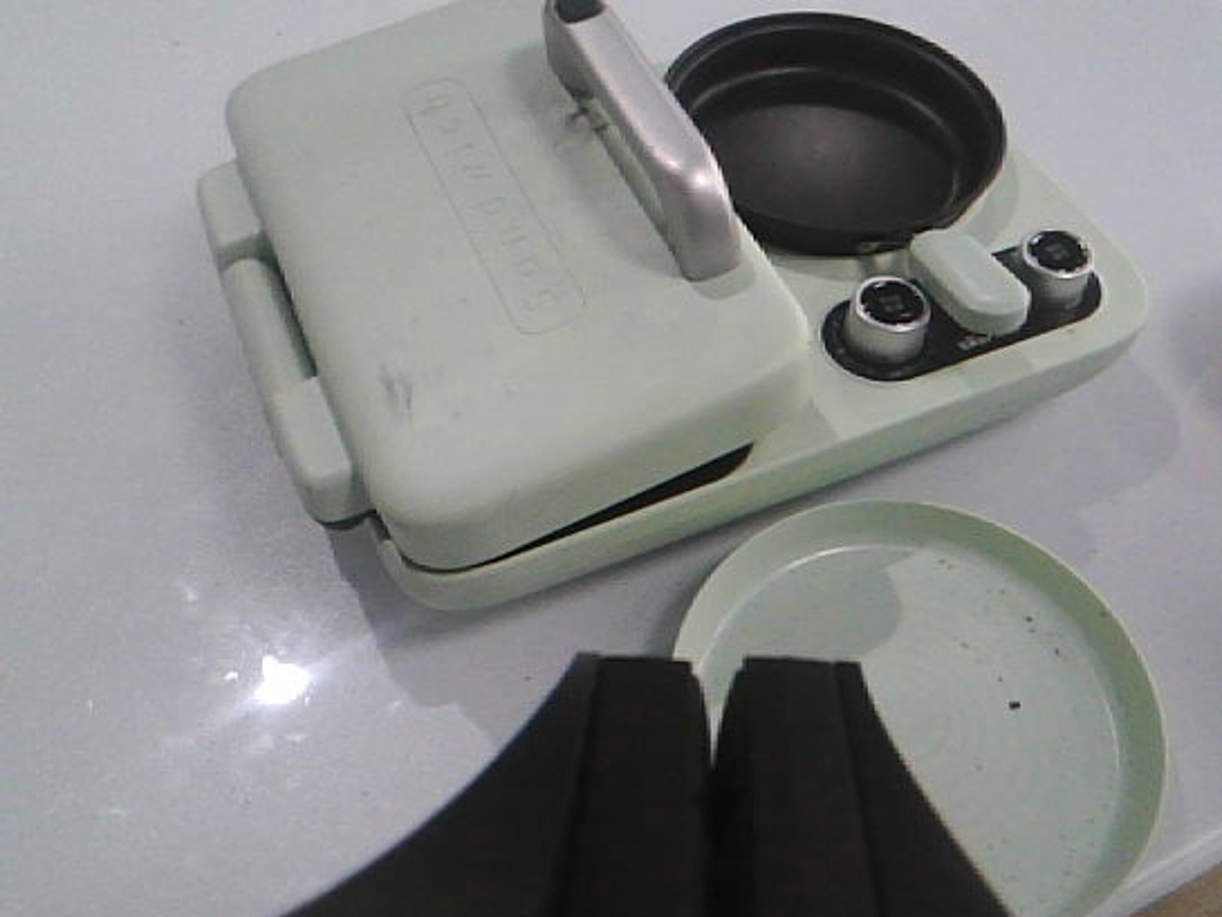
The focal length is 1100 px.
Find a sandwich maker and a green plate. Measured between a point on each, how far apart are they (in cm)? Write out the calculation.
Sandwich maker: pixel (570, 308), depth ≈ 39.6 cm
Green plate: pixel (1014, 696), depth ≈ 43.4 cm
Difference across the image ≈ 22.4 cm
Depth difference = 43.4 − 39.6 = 3.8 cm
Total distance = √(difference across the image² + depth difference²) = √(22.4² + 3.8²) = 22.7 cm
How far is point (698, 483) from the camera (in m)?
0.417
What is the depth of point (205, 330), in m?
0.524
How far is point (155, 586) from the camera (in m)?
0.443
